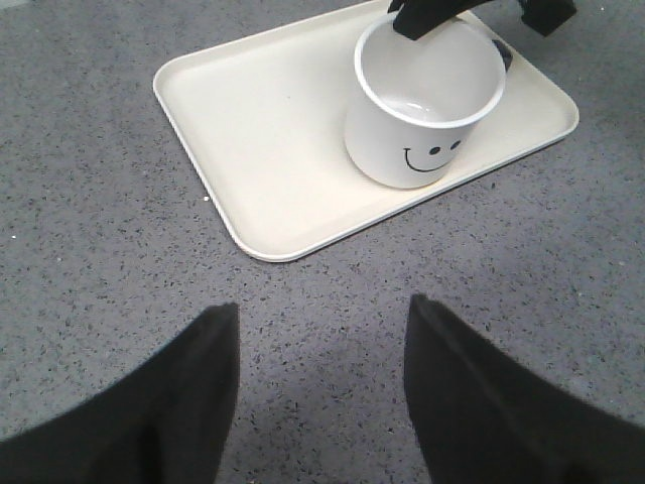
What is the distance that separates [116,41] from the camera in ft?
1.486

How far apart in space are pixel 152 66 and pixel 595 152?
37.7 cm

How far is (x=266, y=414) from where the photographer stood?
275 mm

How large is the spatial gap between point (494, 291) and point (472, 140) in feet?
0.435

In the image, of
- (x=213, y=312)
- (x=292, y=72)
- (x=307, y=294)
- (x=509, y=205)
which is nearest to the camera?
(x=213, y=312)

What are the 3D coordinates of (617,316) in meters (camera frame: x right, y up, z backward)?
(0.187, -0.061, -0.318)

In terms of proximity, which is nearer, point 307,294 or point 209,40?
point 307,294

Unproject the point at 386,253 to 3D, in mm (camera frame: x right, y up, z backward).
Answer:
(43, -23, -336)

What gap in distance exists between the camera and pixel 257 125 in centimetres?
39.8

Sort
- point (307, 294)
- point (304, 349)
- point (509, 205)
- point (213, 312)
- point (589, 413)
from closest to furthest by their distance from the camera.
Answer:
point (589, 413) < point (213, 312) < point (304, 349) < point (307, 294) < point (509, 205)

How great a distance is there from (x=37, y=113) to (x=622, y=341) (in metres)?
0.451

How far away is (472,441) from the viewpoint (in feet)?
0.269

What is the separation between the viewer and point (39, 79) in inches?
16.52

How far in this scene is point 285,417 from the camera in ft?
0.900

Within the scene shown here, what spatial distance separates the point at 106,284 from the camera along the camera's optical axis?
1.032 ft

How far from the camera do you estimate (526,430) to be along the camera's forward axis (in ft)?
0.221

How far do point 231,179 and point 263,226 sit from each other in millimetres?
48

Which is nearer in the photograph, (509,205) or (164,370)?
(164,370)

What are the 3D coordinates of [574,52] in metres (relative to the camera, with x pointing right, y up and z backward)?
(0.238, 0.158, -0.472)

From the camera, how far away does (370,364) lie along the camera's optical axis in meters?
0.293

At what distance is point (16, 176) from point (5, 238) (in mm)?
53

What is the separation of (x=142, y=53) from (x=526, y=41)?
359 mm

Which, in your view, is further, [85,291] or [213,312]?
[85,291]
